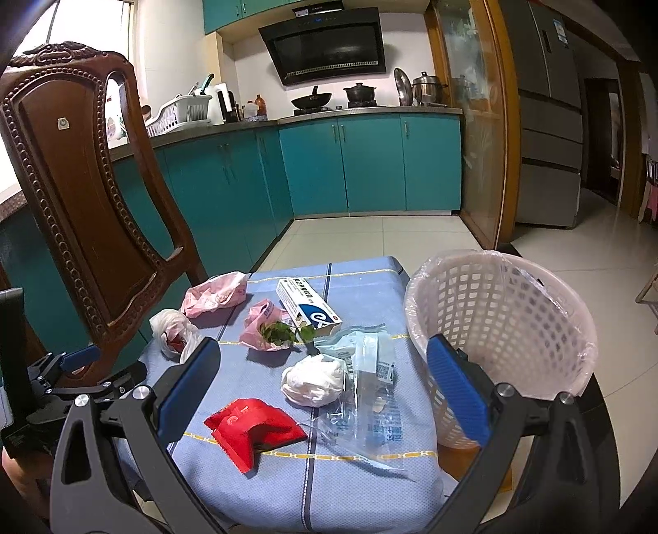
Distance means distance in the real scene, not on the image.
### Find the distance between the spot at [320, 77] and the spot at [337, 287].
1.98 meters

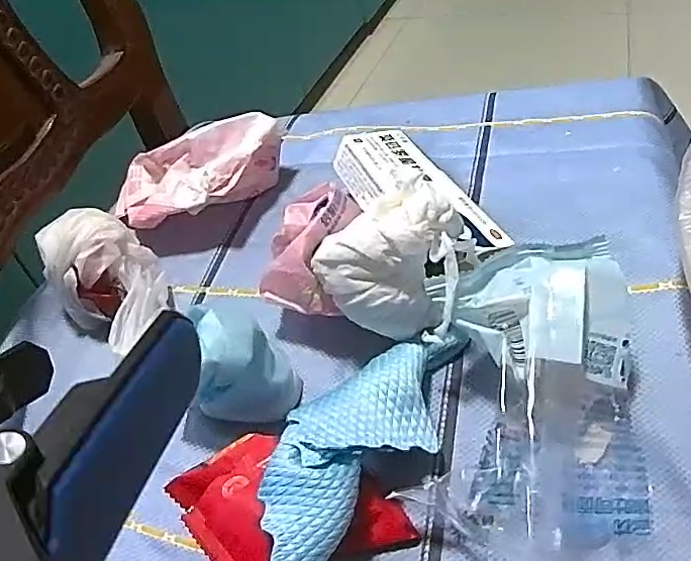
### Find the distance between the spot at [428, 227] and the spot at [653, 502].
0.15 meters

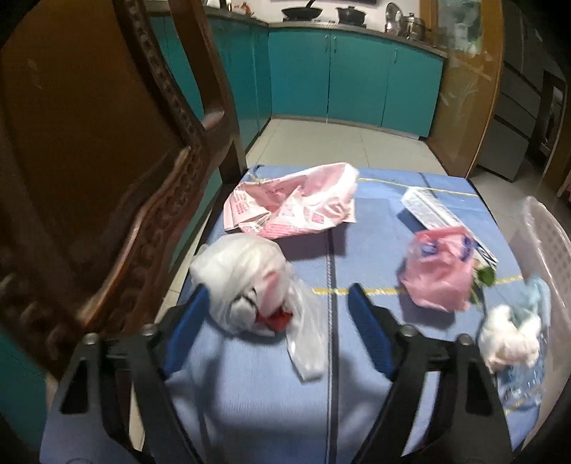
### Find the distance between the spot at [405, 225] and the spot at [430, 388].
0.20 meters

